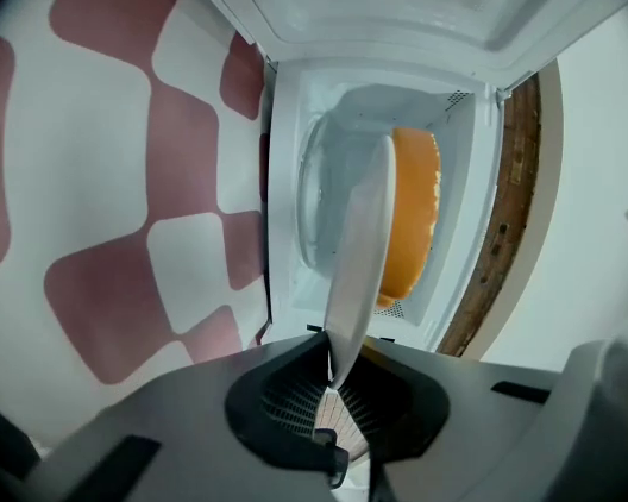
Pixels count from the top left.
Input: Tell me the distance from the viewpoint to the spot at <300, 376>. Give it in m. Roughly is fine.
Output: 0.08 m
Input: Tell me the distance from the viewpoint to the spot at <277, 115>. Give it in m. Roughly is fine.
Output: 0.15 m
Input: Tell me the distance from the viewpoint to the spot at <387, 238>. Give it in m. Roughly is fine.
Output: 0.07 m
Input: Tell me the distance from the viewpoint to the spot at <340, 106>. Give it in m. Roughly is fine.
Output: 0.24 m
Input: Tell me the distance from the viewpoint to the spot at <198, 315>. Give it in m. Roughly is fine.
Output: 0.13 m
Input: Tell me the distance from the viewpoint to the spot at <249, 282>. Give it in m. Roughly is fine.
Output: 0.20 m
